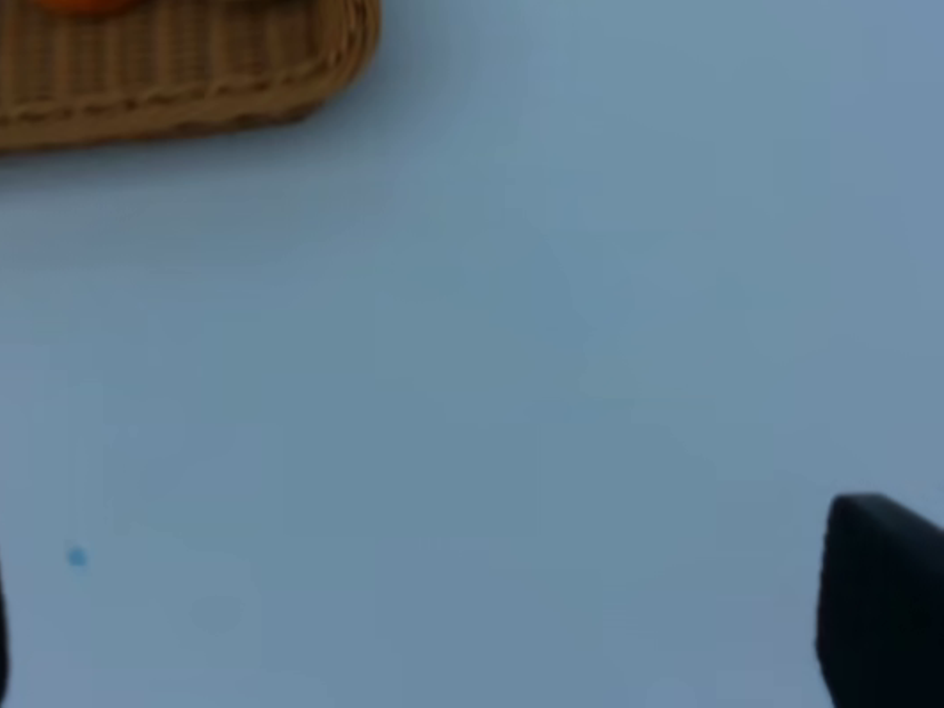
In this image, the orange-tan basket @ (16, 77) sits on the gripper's left.
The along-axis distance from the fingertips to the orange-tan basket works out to 40.1 centimetres.
